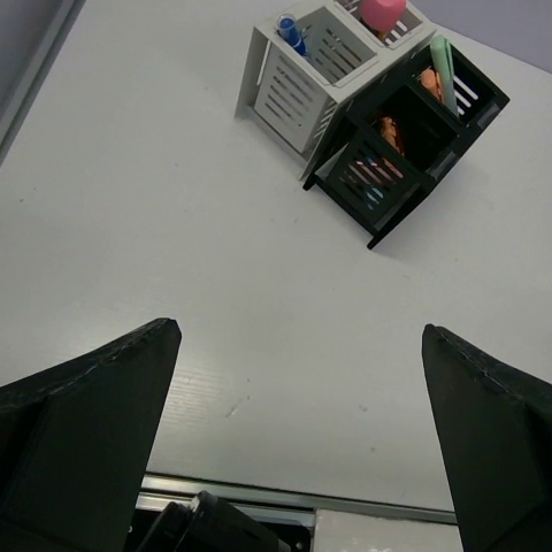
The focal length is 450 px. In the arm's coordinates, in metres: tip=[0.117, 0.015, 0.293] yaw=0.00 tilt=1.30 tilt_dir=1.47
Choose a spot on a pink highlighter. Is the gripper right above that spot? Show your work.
Pink highlighter: at (376, 17)
Going straight down, the gripper lands at: (205, 417)
Offset right in the image ≈ 0.120 m
Offset up in the image ≈ 0.389 m
Image right, in the arm's axes = (cos(yaw), sin(yaw)) = (cos(0.00), sin(0.00)) = (1.000, 0.000)
Image up, in the arm's axes = (-sin(yaw), cos(yaw)) = (0.000, 1.000)
Move = offset right * image right + offset up * image up = 0.120 * (1.000, 0.000) + 0.389 * (0.000, 1.000) = (0.120, 0.389) m
Goal = tip + move = (0.117, 0.015) + (0.120, 0.389) = (0.237, 0.404) m
Length of the move = sqrt(0.120^2 + 0.389^2) = 0.407 m
Lined up (within 0.02 m)? 0.407 >= 0.02, so no
